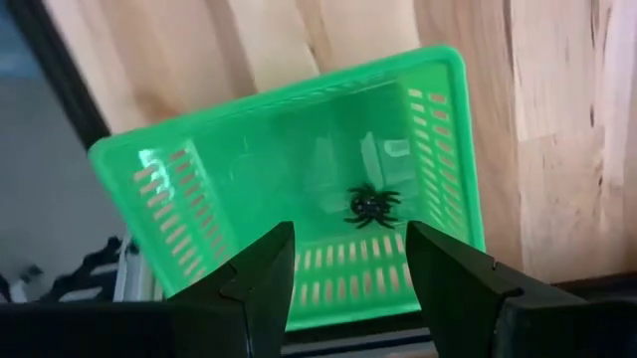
Estimate the true distance between the green slotted tray @ x=240, y=189 and the surface at x=195, y=23.
9.4 centimeters
Estimate the true distance between the surface at x=614, y=29 and the surface at x=513, y=36.
4.5 centimeters
Estimate the true distance between the surface at x=413, y=255 and the surface at x=533, y=249.
14.4 centimeters
Estimate the true distance between the surface at x=511, y=59 and the surface at x=54, y=78.
24.9 centimeters
